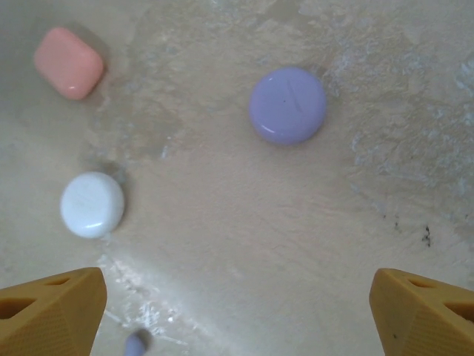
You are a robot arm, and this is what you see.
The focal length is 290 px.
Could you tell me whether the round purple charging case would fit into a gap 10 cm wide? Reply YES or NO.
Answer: YES.
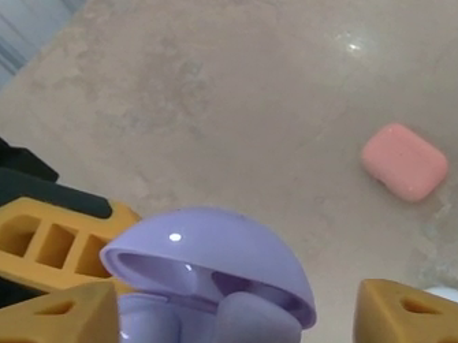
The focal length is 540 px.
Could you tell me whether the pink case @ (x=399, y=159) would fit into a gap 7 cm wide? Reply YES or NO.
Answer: YES.
